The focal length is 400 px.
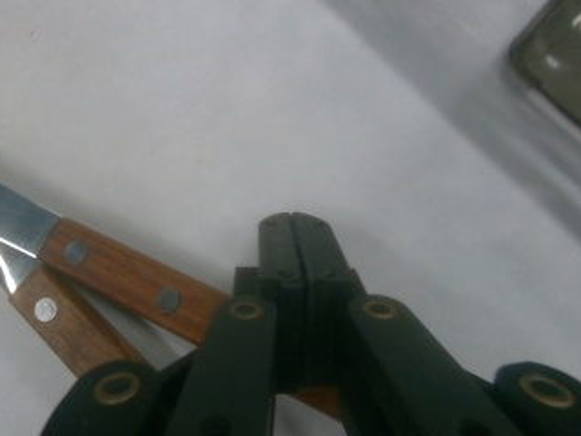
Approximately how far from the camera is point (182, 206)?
11.5 centimetres

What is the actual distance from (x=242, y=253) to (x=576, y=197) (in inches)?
3.77

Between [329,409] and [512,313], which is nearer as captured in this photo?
[329,409]

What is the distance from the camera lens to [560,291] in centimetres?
11.4

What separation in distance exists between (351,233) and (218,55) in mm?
70

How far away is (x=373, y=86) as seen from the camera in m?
0.123

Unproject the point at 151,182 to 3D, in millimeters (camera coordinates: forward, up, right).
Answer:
(116, 11, -42)

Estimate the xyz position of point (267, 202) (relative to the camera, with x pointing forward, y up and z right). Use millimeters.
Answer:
(116, 5, -7)

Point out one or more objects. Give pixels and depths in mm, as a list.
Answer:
- knife (8, 218): 86 mm
- wooden-handled cutlery (117, 277): 86 mm

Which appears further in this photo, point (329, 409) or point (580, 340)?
point (580, 340)

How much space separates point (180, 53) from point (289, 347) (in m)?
0.097

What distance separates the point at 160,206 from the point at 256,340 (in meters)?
0.067

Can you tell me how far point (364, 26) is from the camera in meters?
0.127

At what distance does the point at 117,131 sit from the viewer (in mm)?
119

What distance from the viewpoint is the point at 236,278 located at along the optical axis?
8.5cm

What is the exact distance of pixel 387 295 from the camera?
112 millimetres

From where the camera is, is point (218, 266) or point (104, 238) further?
point (218, 266)

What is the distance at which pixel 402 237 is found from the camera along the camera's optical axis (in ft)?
0.379
